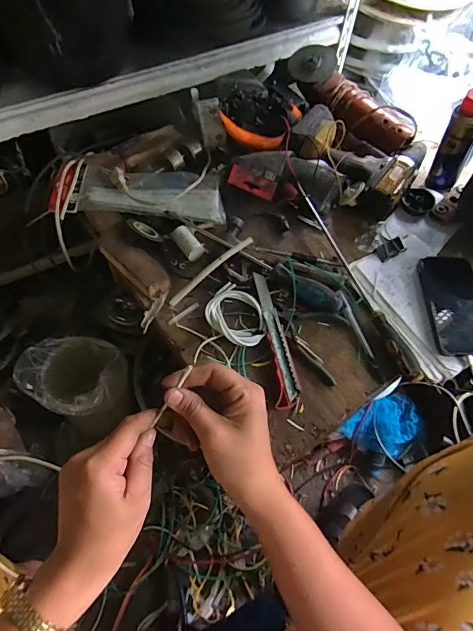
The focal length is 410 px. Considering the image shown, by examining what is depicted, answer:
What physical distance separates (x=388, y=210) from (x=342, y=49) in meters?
0.461

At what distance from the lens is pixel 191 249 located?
63.4cm

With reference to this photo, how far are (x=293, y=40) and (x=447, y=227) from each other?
493 mm

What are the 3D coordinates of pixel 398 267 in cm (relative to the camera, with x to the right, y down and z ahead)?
(25.4, -7.5, 64.5)

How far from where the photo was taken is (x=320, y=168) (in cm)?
72.9

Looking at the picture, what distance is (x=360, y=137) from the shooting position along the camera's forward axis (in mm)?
782

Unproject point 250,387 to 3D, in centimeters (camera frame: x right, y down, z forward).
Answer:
(1.1, 6.0, 34.3)

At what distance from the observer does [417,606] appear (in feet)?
1.272

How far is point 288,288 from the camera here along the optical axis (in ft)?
2.063

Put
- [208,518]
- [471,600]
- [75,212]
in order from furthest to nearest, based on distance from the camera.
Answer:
[208,518], [75,212], [471,600]

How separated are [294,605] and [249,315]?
0.369m

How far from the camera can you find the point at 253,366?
1.885 ft

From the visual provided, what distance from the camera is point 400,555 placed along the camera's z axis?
422mm

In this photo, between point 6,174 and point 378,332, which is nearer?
point 378,332

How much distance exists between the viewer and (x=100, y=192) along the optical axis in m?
0.655

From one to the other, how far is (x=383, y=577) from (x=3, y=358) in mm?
805

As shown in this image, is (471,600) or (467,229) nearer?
(471,600)

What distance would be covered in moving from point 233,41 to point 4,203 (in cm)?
54.7

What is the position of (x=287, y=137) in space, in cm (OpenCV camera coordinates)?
(8.5, -29.5, 68.1)

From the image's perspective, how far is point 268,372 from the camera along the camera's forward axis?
1.870ft

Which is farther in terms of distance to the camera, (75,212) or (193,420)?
(75,212)

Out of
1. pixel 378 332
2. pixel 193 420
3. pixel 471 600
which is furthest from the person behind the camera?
pixel 378 332

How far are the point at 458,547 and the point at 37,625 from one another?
0.362m
